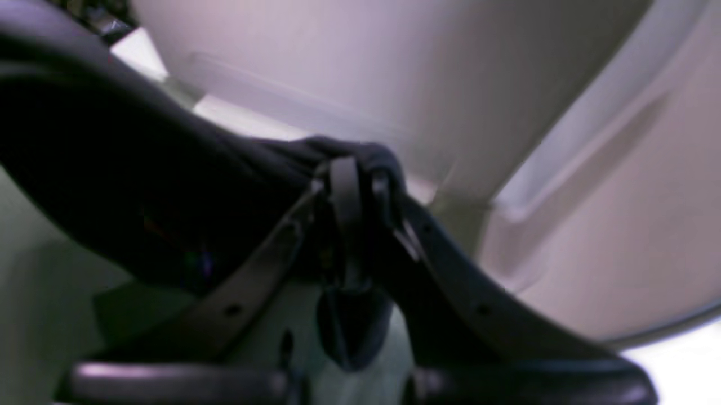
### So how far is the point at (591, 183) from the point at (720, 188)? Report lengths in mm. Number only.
170

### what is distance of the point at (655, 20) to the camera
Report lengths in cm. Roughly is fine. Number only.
31

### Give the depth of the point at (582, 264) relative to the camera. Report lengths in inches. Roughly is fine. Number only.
13

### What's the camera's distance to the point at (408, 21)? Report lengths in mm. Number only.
395

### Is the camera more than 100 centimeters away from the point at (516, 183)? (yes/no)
no

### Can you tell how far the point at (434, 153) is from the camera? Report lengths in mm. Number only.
539

